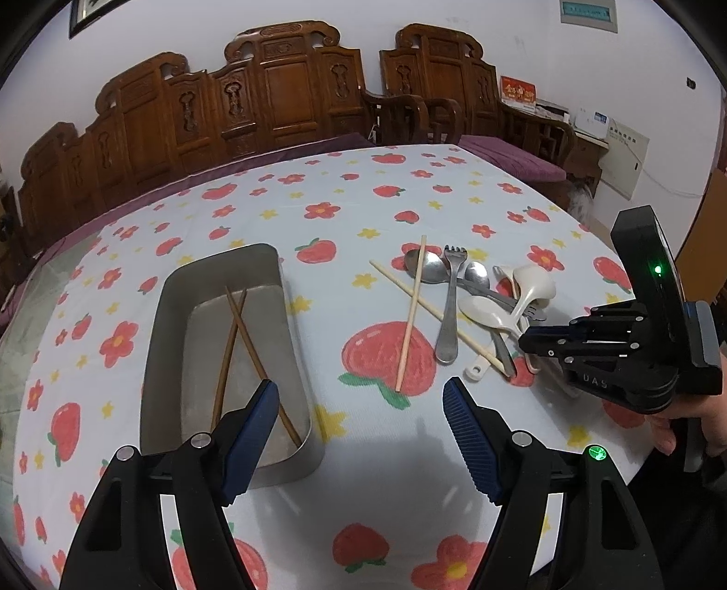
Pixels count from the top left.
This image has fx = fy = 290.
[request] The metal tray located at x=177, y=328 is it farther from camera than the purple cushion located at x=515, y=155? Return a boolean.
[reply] False
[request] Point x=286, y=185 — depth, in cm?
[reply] Roughly 50.3 centimeters
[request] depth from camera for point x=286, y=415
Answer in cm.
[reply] Roughly 19.5 centimeters
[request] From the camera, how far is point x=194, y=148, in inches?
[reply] Roughly 38.9 inches
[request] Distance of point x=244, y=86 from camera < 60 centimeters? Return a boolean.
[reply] False
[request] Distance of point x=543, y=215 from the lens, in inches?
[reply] Roughly 16.7 inches
